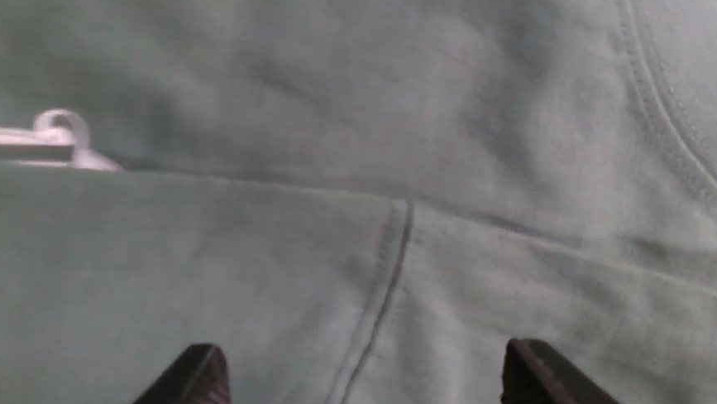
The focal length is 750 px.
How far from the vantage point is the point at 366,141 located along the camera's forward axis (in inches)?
6.44

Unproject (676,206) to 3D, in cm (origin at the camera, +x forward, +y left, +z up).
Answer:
(17.5, -7.3, -0.1)

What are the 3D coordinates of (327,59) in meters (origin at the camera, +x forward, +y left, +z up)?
(0.161, 0.007, 0.031)

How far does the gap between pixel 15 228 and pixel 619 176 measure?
0.13m

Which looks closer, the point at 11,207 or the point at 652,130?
the point at 11,207

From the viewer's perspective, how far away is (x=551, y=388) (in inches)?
3.83

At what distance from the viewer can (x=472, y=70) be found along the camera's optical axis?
16.6 cm

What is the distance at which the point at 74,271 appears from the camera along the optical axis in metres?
0.16

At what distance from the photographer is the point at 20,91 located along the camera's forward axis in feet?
0.50

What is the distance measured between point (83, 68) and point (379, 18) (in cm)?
6.3

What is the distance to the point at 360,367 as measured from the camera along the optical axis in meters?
0.17

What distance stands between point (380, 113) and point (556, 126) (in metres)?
0.04

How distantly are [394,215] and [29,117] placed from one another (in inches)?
3.12

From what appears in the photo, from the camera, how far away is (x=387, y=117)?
0.16m

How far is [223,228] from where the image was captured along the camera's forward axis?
160 mm

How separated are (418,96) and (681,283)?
0.251ft

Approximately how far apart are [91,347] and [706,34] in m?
0.15

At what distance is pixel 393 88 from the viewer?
0.16m

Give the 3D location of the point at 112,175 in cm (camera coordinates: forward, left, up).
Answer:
(15.6, 5.1, 0.5)
